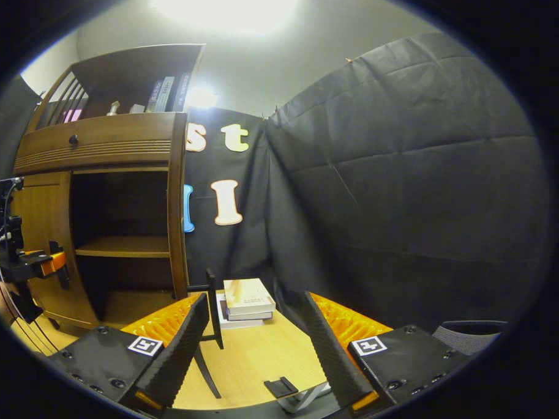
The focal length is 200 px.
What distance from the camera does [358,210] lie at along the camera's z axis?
0.695 m

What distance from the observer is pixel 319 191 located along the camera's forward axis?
0.886 m

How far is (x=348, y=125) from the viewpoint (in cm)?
71.7

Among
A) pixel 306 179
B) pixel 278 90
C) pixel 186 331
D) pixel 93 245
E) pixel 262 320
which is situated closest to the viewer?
pixel 186 331

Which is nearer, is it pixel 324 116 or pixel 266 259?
pixel 324 116

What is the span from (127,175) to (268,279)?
1141mm

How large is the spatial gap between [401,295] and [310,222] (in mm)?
596

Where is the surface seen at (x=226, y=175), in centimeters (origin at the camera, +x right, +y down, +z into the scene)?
(-34.4, -25.2, 122.6)

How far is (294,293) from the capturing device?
1021mm

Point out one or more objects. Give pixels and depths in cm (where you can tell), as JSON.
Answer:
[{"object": "pale wooden worktop", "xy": [255, 361], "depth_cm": 40.1}, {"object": "bright ceiling light", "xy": [225, 0]}]

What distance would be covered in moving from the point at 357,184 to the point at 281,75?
1.436 metres

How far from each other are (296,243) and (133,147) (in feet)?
3.019

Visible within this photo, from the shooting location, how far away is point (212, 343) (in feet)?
1.546

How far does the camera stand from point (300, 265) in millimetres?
1021

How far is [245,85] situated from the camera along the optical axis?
52.64 inches

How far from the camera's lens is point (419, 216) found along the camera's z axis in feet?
1.581

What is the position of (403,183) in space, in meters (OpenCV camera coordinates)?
(0.395, -0.092, 0.525)

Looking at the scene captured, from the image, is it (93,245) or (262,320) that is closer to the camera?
(93,245)
